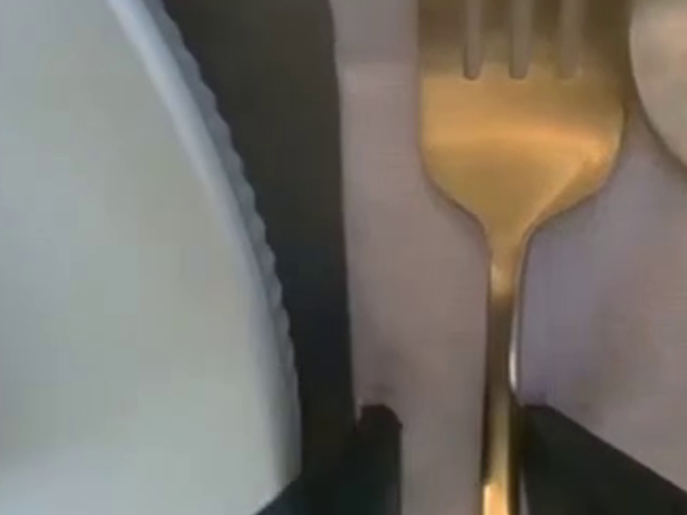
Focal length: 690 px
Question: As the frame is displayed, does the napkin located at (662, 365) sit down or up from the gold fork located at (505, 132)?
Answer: Down

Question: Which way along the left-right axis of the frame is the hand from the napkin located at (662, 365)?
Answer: Left

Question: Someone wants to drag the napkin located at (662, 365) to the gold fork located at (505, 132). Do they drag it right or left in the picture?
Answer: Left

